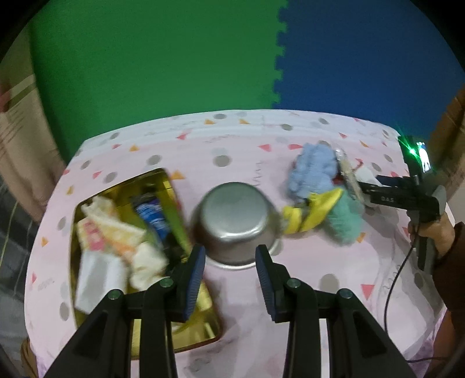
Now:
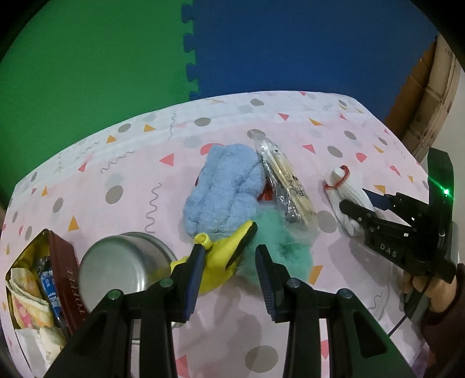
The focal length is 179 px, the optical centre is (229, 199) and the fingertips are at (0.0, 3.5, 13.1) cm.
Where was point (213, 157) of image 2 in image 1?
[308, 149]
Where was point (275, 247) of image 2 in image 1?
[348, 208]
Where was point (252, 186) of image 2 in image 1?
[331, 172]
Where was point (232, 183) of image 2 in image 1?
[321, 166]
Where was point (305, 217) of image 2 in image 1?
[359, 197]
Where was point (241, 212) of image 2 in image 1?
[325, 184]
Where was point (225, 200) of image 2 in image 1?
[318, 174]
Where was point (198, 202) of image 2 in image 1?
[302, 172]
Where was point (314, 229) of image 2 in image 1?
[363, 206]
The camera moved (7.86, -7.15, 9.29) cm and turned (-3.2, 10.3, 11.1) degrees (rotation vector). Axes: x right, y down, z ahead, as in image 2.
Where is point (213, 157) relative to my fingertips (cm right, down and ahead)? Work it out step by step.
In image 1: (308, 149)
Lens distortion: too large to triangulate
Depth by eye ≈ 18.5 cm
Right of the camera ≈ -1.7 cm
Down from the camera ≈ -4.5 cm
Offset = (right, down, depth) - fingertips = (-1.7, -4.5, 18.5) - (0.0, 3.5, 13.1) = (-1.7, -8.0, 5.4) cm
Between the fingers? no
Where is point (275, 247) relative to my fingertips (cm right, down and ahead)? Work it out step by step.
In image 1: (348, 208)
Lens distortion: too large to triangulate
Depth by eye ≈ 14.2 cm
Right of the camera ≈ 3.8 cm
Down from the camera ≈ 4.0 cm
Offset = (right, down, depth) - fingertips = (3.8, 4.0, 14.2) - (0.0, 3.5, 13.1) = (3.8, 0.5, 1.1) cm
Between the fingers? maybe
